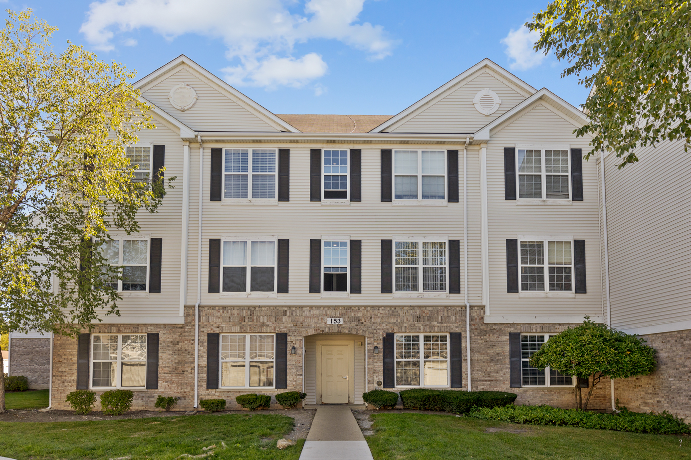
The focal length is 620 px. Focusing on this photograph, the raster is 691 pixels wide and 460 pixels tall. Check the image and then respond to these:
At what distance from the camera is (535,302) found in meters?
18.9

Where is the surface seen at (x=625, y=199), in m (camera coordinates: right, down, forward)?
(8.09, -0.89, 18.09)

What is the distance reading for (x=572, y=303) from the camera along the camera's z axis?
18.9 meters

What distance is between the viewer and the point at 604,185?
19284mm

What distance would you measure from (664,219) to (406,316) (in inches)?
293

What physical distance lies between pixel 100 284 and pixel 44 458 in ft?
24.9

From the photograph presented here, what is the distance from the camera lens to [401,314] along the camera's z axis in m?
18.7

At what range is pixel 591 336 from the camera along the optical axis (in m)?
16.8

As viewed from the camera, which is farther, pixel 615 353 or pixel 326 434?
pixel 615 353

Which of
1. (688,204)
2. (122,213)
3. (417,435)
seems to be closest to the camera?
(417,435)

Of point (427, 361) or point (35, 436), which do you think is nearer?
point (35, 436)

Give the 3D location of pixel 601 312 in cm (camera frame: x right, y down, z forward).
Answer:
(778, 252, 1891)

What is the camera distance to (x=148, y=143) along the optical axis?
754 inches

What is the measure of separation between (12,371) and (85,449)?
64.0ft

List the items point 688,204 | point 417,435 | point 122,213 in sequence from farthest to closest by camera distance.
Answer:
point 122,213, point 688,204, point 417,435

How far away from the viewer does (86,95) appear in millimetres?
16236

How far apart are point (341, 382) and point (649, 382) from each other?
8.75 m

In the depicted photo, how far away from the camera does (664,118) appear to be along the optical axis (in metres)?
9.69

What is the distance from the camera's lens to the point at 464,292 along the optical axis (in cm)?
1888

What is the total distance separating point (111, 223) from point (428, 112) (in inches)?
414

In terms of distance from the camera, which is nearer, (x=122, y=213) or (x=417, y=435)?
(x=417, y=435)

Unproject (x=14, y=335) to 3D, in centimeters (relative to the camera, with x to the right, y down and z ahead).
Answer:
(-1524, 485, 2793)

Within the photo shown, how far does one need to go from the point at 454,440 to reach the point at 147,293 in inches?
419
